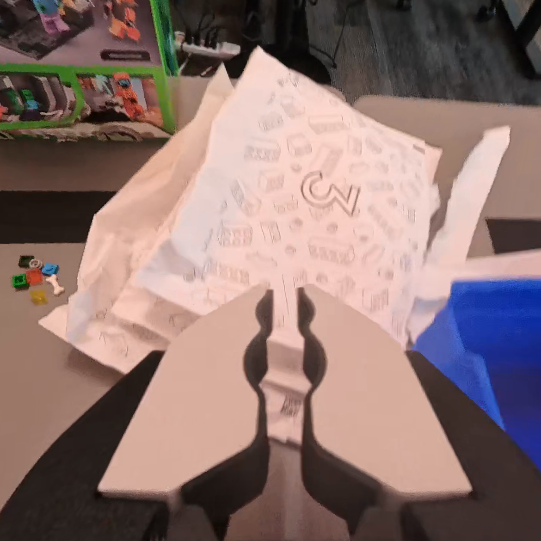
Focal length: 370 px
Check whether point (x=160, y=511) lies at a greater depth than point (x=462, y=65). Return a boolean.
false
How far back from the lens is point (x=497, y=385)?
9.4in
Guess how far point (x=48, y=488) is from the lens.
2.4in
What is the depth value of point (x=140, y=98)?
11.9in
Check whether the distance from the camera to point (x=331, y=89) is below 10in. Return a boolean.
false
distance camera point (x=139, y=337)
8.9in
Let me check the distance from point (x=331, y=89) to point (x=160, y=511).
15.9in
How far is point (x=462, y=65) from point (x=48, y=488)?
79.5in
